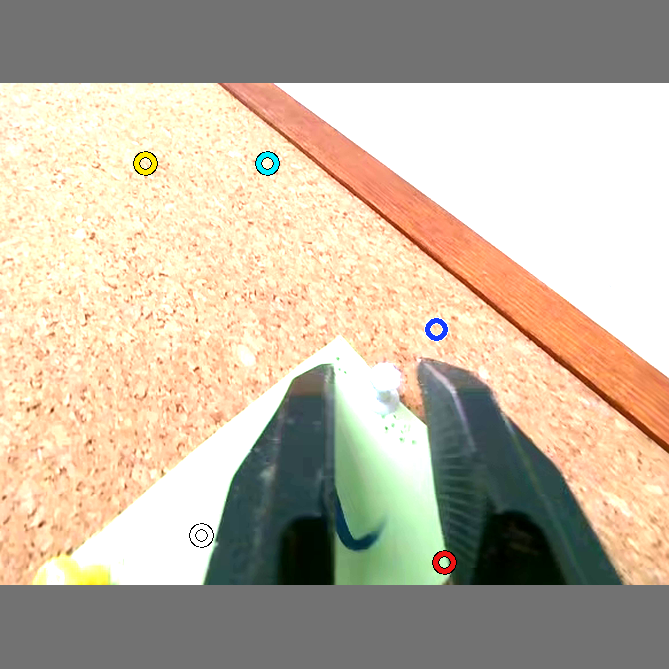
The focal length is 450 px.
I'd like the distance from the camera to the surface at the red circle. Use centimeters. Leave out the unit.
8.6
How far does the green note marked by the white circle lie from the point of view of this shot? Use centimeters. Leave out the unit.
8.6
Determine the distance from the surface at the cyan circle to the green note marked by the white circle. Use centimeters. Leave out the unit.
12.0
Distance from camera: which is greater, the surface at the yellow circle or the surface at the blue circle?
surface at the yellow circle
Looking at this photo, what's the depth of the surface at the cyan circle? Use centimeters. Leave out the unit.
15.6
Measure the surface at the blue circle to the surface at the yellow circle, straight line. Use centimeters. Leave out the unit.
11.3
